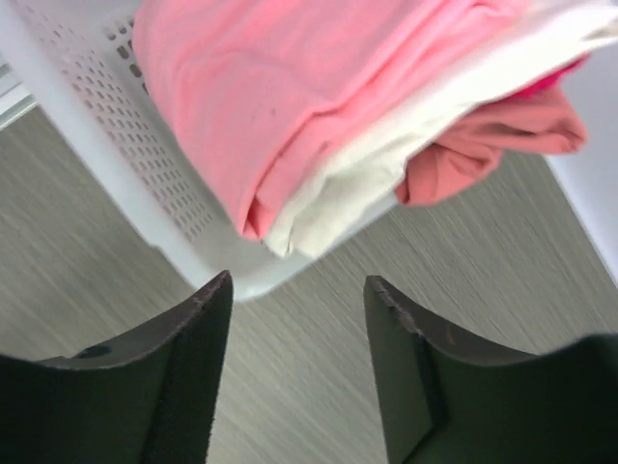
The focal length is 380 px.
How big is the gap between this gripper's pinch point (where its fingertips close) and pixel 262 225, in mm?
59

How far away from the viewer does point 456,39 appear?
0.559 feet

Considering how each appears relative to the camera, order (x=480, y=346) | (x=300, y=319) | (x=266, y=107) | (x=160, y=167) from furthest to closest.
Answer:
(x=300, y=319), (x=160, y=167), (x=266, y=107), (x=480, y=346)

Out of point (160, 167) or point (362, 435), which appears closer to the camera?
point (160, 167)

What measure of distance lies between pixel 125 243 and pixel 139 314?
0.061 meters

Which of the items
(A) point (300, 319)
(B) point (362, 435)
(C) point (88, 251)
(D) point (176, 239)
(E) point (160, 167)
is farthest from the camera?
(B) point (362, 435)

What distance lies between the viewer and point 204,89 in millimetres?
216

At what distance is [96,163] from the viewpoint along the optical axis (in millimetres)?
206

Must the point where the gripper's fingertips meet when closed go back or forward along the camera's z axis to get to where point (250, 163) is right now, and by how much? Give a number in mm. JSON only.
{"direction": "forward", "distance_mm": 38}

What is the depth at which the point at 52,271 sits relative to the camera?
0.293 meters

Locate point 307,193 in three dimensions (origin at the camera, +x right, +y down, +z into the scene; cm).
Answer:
(-0.1, -2.0, 18.7)

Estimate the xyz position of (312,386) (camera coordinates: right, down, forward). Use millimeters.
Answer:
(2, 146, 364)

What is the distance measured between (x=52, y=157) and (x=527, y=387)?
33.7 centimetres

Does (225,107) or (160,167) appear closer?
(225,107)

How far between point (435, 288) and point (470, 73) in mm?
262

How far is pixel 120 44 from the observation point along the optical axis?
11.26 inches

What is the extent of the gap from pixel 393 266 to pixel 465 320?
4.30 inches

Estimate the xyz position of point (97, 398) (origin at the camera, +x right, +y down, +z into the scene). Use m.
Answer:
(-0.028, 0.022, 0.050)

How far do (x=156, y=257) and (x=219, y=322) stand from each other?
0.214 m

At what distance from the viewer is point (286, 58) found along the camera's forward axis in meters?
0.199

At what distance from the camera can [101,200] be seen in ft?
0.981

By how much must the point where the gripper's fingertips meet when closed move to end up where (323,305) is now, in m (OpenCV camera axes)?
(0.016, 0.050, 0.210)

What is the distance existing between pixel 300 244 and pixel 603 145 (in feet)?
1.108

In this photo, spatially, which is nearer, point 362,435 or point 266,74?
point 266,74

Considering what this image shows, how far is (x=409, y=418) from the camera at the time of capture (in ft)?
0.289

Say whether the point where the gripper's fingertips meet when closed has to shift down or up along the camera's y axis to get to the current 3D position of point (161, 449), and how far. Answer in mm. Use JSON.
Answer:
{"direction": "down", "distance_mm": 24}

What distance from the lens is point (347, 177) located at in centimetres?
19.3
